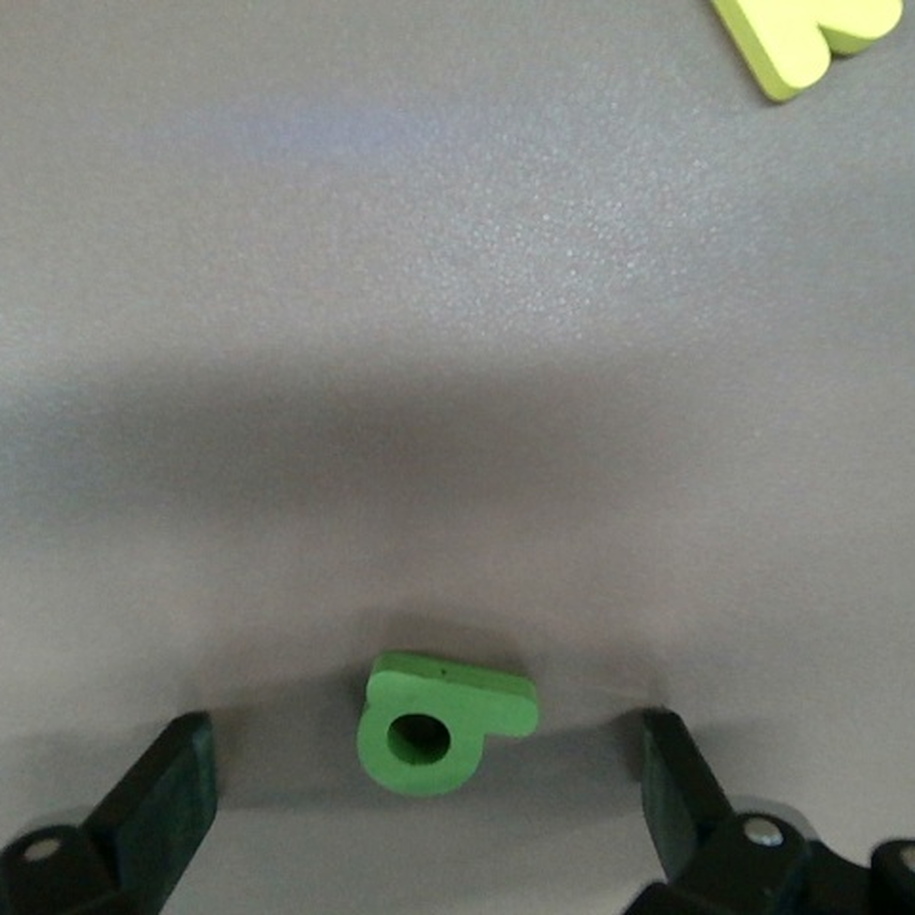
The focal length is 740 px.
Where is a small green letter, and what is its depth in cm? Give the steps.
Location: (429, 715)
Endpoints: (434, 793), (460, 664)
Size in pixels = √((460 - 434)² + (793 - 664)²) = 132 px
Real size ≈ 2.5 cm
Depth = focal length · real size / size in pixels = 740 · 2.5 / 132 = 14.0 cm
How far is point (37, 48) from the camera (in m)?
0.120
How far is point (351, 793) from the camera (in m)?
0.144
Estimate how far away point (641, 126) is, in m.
0.125
